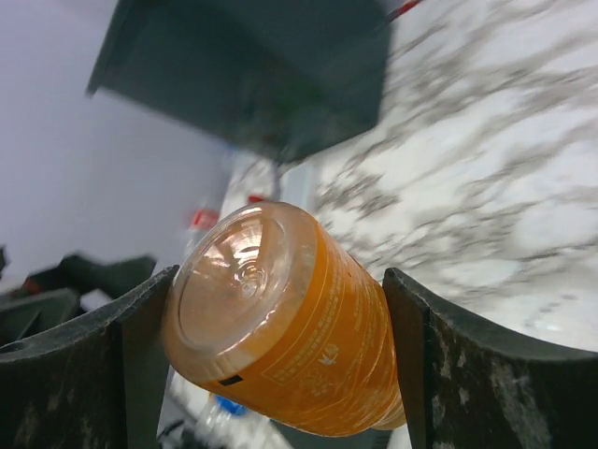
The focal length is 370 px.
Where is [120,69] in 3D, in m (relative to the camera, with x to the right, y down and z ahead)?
(-0.234, -0.203, 0.467)

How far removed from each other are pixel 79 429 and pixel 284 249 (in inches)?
2.53

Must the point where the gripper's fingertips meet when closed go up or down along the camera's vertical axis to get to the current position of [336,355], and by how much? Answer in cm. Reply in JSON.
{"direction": "down", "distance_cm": 1.8}

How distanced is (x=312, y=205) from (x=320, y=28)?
0.25 meters

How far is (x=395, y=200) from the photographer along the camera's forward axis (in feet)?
1.49

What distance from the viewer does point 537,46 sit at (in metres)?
0.37

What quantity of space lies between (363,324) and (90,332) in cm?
7.5

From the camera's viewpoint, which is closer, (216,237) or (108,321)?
(108,321)

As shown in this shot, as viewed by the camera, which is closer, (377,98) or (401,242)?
(401,242)

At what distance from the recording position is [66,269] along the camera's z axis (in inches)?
15.47

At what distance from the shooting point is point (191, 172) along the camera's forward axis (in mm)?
903

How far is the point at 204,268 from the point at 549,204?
1.019ft

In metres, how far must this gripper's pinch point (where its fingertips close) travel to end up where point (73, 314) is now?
0.22

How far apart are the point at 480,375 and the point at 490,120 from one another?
39.0 centimetres

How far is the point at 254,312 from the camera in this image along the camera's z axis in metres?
0.10

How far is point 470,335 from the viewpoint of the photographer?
7.7 cm

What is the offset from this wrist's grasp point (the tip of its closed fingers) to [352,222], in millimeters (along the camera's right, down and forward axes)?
(76, -26, 355)

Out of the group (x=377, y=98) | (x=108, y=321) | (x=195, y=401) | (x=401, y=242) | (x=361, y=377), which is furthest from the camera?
(x=195, y=401)

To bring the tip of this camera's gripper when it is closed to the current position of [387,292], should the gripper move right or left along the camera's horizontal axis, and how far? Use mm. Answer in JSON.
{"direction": "right", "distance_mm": 37}

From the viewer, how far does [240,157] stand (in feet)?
2.87

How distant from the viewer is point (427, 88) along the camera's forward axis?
18.75 inches

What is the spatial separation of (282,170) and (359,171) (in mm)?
221

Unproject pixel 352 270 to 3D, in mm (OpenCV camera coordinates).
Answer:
(17, 14, 122)

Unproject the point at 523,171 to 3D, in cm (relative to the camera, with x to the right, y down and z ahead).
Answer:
(20.7, -5.2, 33.9)

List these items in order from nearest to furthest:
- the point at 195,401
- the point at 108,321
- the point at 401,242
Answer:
the point at 108,321 → the point at 401,242 → the point at 195,401

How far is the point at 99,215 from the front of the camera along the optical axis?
2.556 ft

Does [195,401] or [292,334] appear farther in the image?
[195,401]
